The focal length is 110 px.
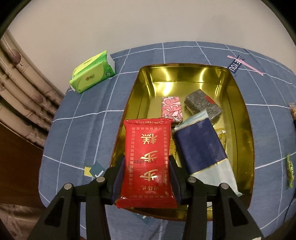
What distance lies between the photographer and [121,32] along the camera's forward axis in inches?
12.06

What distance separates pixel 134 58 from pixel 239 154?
0.370 m

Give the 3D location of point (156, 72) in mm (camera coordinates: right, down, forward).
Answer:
(21, -110, 209)

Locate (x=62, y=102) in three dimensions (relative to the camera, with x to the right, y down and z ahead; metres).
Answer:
(-0.305, -0.089, 0.328)

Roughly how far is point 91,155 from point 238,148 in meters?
0.258

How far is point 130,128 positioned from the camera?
131mm

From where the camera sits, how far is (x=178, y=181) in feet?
0.249

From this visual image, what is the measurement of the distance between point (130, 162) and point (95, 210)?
0.223 feet

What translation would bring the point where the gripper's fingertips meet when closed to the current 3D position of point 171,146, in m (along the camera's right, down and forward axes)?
(0.035, -0.009, 0.020)

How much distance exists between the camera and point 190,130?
5.44 inches

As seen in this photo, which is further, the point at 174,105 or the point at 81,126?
the point at 81,126

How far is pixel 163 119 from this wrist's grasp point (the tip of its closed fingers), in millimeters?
50

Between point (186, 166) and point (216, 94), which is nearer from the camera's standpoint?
point (186, 166)

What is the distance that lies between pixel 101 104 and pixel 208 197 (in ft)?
0.859

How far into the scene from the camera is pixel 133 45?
354mm

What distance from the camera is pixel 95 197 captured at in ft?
0.183

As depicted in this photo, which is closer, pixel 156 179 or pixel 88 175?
pixel 156 179

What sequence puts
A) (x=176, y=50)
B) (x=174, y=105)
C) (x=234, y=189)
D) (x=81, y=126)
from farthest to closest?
(x=176, y=50), (x=81, y=126), (x=174, y=105), (x=234, y=189)

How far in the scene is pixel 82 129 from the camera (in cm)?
23.3

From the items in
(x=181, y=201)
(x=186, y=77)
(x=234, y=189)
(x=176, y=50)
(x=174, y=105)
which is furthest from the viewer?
(x=176, y=50)

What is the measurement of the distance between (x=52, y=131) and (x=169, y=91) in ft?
1.190

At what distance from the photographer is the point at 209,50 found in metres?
0.260

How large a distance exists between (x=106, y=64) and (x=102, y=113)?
5.52 inches

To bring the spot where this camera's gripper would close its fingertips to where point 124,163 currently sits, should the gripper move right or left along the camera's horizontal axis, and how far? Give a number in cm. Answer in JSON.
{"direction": "left", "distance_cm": 2.1}

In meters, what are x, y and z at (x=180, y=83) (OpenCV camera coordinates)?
(0.073, -0.093, 0.218)

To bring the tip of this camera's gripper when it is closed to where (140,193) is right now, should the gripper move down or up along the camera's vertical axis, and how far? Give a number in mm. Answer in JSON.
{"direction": "down", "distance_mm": 29}

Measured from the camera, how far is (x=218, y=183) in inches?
3.80
